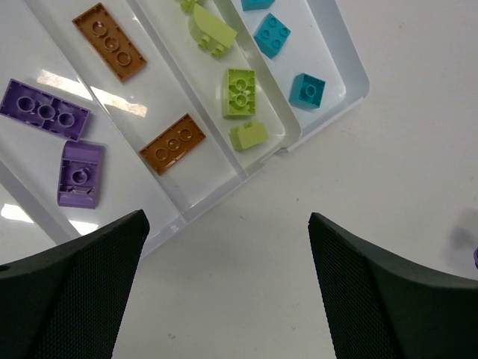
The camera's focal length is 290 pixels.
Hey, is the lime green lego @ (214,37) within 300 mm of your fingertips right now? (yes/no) Yes.
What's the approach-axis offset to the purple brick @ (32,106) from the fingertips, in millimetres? About 126 mm.
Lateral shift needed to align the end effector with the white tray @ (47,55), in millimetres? About 172 mm left, I think.
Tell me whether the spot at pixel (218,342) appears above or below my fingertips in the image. The spot at pixel (218,342) appears below the fingertips in the image.
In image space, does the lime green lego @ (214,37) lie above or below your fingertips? The lime green lego @ (214,37) appears above the fingertips in the shot.
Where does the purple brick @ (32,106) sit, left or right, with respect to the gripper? The purple brick @ (32,106)? left.
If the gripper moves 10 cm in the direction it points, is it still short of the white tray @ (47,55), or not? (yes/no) Yes.
